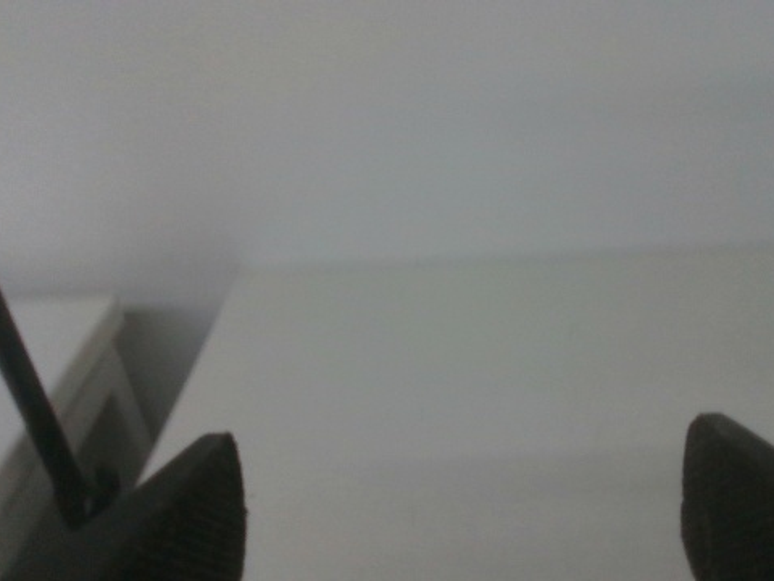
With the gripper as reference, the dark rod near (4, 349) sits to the left.
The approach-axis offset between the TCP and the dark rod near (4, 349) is 31.2 centimetres.
